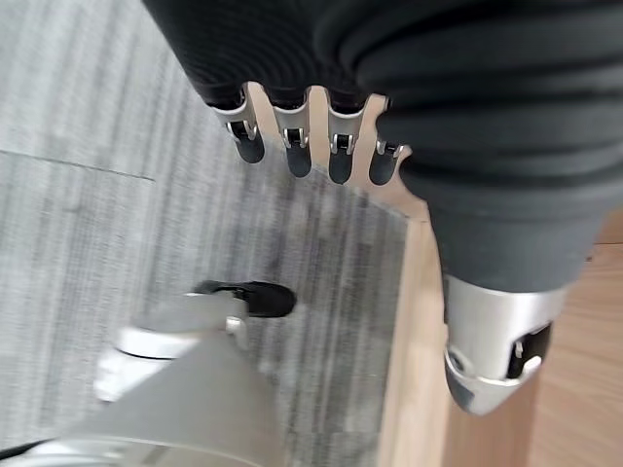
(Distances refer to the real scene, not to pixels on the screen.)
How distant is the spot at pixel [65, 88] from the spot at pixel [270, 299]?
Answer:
~20.3 inches
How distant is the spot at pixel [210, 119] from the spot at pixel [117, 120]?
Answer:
~6.3 inches
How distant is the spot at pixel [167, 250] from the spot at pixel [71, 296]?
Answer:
~6.7 inches
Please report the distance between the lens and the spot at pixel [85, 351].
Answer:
~20.7 inches
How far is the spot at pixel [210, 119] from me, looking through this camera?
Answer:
~23.0 inches
